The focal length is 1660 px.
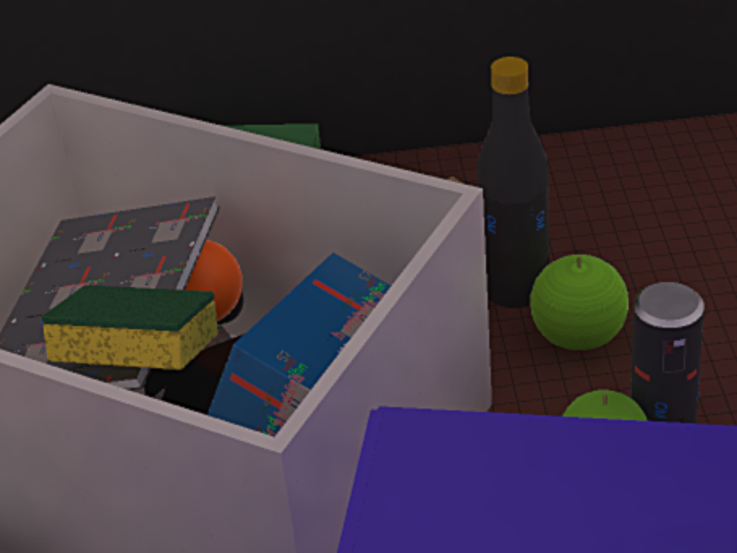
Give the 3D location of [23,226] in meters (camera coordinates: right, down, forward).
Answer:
(-0.288, -0.042, 1.392)

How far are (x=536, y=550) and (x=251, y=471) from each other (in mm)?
285

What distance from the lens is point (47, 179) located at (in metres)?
1.406

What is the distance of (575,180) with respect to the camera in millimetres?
1602

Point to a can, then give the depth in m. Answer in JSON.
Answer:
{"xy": [666, 352], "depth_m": 1.245}

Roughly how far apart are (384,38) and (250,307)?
332 mm

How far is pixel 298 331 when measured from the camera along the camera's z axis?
45.68 inches

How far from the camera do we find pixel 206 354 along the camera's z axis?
133.7 centimetres

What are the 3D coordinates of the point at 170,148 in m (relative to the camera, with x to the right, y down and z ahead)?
(-0.161, -0.104, 1.352)

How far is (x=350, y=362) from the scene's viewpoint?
3.585 ft

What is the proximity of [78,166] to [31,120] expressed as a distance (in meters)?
0.070

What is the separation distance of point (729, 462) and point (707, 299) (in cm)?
60.9

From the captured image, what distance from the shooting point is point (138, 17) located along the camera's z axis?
61.50 inches

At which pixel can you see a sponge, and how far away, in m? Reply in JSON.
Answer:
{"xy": [130, 326], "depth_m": 1.158}

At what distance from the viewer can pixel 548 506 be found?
843mm

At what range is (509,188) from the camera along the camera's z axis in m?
1.380
